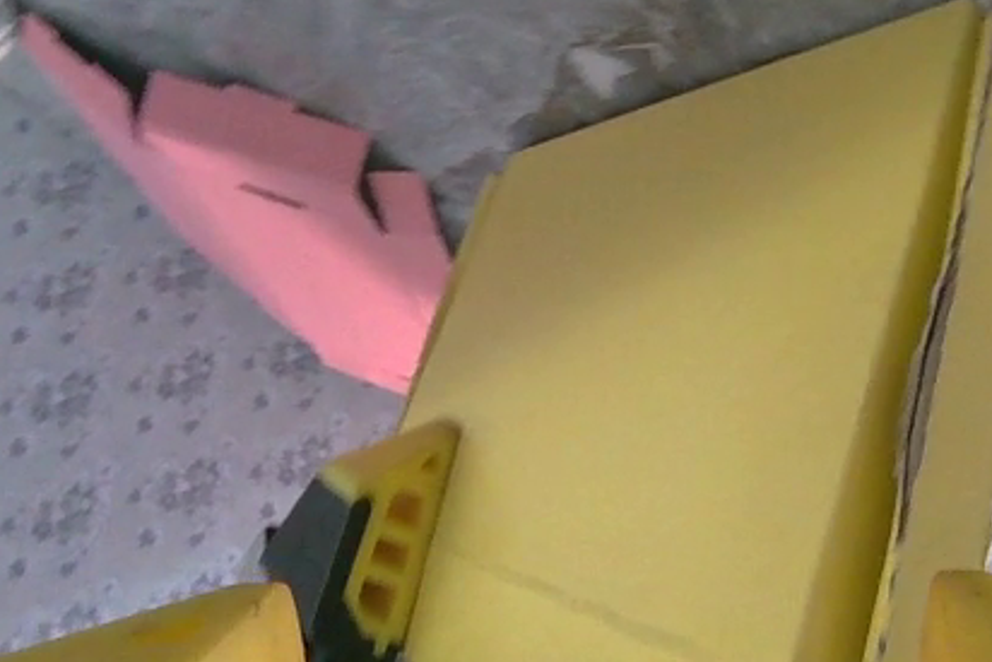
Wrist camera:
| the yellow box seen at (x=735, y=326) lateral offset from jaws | right 25 millimeters |
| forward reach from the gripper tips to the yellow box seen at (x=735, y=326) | 93 millimeters |
